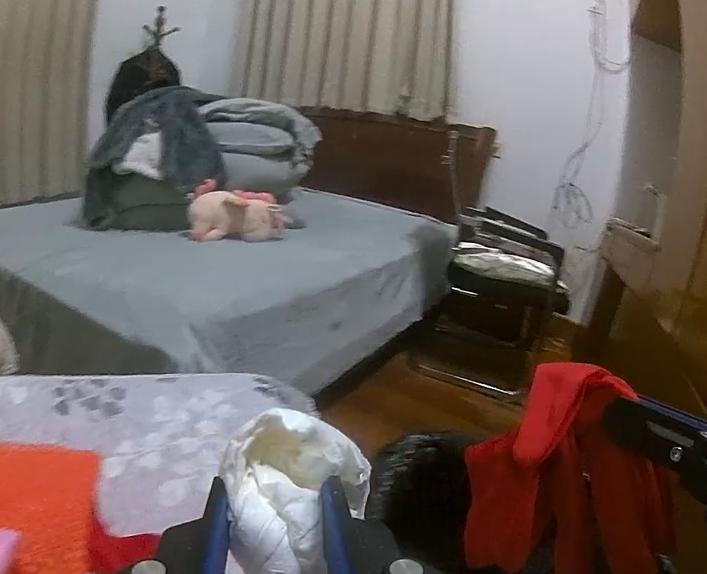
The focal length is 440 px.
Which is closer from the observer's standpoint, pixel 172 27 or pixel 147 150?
pixel 147 150

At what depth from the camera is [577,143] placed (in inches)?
82.83

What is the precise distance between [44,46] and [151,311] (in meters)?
2.342

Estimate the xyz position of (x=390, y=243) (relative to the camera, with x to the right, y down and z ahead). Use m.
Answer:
(0.137, -0.163, 1.592)

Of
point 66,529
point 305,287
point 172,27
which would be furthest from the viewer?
point 172,27

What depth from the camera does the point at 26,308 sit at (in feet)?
2.867

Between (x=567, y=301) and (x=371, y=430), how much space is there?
0.866 meters

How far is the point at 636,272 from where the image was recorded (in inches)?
49.32

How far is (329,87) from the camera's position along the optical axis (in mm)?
2555

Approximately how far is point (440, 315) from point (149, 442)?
198.3cm

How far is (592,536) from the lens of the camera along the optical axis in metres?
0.145

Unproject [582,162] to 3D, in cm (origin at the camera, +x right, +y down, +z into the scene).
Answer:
(128.3, -74.5, 211.1)

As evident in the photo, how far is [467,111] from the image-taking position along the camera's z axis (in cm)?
231.7

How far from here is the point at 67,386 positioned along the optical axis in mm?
386

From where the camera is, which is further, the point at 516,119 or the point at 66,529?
the point at 516,119

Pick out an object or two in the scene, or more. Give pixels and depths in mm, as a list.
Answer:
- pink plush toy [241,214]: 1270 mm
- grey bed [205,278]: 892 mm
- dark chair [502,292]: 1497 mm
- floral-covered table [149,405]: 396 mm
- orange cloth [36,511]: 187 mm
- crumpled white wad [301,518]: 99 mm

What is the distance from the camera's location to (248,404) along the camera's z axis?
424 millimetres

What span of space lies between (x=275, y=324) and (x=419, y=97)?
1.971 m
